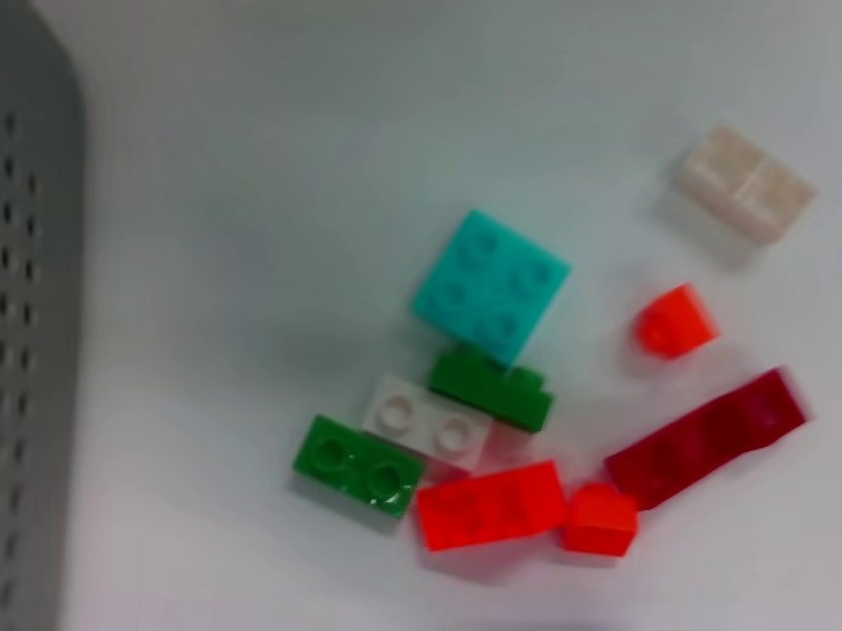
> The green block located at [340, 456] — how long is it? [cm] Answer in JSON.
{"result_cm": 3.0}
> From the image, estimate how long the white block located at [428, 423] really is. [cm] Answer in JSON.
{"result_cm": 3.0}
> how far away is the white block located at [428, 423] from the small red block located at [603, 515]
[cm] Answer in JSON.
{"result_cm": 4.7}
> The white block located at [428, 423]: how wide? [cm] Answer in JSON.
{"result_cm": 1.5}
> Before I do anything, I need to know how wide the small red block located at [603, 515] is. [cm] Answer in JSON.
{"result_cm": 1.5}
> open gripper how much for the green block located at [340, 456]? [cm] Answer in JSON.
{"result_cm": 1.5}
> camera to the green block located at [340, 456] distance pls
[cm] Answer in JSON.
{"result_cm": 19.8}
